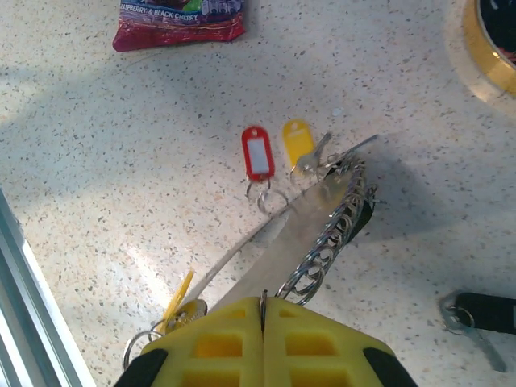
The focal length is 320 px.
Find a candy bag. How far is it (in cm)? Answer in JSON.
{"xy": [149, 23], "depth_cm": 28.3}
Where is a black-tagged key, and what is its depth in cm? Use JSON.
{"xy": [479, 310], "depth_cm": 20.4}
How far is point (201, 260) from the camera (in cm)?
24.8
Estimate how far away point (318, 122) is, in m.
0.257
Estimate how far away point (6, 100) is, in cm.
31.9
